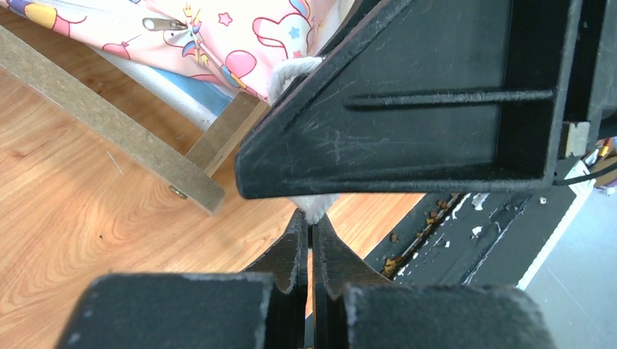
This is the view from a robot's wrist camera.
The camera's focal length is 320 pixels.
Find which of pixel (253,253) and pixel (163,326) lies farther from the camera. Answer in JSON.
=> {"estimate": "pixel (253,253)"}
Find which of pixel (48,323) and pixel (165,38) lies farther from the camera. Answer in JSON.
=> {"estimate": "pixel (48,323)"}
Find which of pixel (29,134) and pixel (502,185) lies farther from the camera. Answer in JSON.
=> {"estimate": "pixel (29,134)"}
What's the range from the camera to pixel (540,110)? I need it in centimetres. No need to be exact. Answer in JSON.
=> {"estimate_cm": 8}
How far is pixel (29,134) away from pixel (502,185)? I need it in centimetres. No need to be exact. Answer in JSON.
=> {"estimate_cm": 32}
